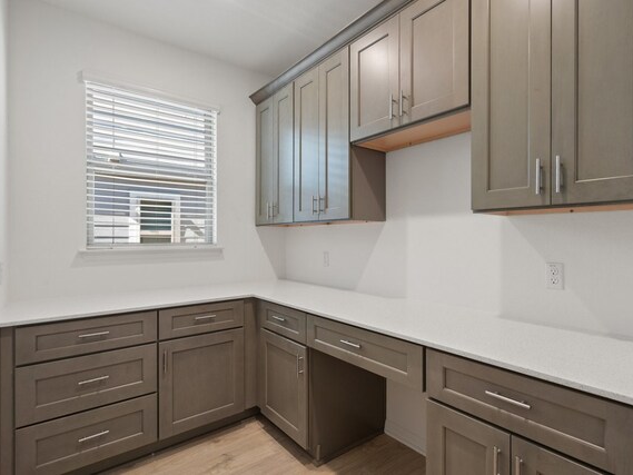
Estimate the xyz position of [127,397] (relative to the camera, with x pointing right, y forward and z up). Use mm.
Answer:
(-1071, 2101, -911)

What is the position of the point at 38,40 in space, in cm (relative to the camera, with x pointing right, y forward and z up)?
(-176, 237, 125)

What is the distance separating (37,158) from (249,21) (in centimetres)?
164

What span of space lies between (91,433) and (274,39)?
2.78 metres

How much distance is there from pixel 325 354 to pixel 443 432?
35.3 inches

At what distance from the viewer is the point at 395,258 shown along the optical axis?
2339 millimetres

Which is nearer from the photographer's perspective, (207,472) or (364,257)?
(207,472)

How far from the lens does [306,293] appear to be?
8.47 ft

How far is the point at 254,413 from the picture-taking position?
2643mm

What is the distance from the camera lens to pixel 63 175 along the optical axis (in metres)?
2.46

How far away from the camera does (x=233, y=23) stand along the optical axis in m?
2.53

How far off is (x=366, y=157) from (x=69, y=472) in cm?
242

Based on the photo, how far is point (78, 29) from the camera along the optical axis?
2503 mm

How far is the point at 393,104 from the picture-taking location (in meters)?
1.87

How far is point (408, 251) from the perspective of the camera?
2254mm

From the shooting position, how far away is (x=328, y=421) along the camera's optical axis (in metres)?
2.15

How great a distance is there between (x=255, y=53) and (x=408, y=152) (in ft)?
5.26

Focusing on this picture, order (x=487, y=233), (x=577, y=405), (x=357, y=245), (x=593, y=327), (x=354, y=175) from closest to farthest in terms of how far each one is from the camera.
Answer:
1. (x=577, y=405)
2. (x=593, y=327)
3. (x=487, y=233)
4. (x=354, y=175)
5. (x=357, y=245)

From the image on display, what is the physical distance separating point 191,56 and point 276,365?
247 cm

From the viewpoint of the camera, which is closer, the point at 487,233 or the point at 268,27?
the point at 487,233

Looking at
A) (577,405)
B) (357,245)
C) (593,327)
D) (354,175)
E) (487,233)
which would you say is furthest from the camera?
(357,245)

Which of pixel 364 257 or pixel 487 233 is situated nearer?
pixel 487 233

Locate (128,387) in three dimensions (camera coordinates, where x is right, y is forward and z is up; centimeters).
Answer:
(-107, 210, -86)
